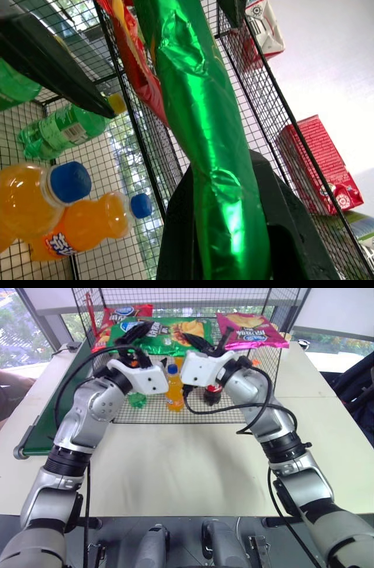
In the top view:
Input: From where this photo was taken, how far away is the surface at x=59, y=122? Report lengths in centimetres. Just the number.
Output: 34
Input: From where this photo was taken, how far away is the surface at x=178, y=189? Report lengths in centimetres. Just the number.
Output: 7
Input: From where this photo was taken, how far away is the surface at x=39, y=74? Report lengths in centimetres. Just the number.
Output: 10
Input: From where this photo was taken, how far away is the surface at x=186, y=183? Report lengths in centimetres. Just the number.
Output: 8
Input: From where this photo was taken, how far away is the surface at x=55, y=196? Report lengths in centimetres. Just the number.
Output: 19
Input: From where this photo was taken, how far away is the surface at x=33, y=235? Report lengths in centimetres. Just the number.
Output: 20
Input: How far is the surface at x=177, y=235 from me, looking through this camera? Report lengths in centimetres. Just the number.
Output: 6
